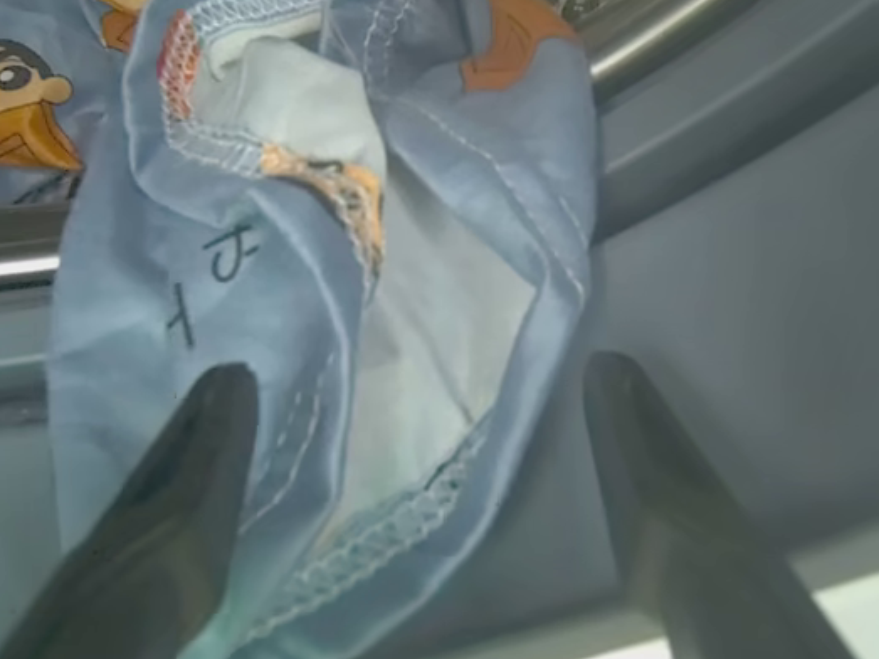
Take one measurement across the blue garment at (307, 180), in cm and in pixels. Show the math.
Actual size ≈ 10.0 cm
Edges: (48, 337), (565, 25)
Size in pixels = sqrt((565 - 48)^2 + (337 - 25)^2) = 604 px
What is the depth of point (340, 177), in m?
0.111
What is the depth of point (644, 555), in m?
0.077
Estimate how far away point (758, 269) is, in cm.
10.7
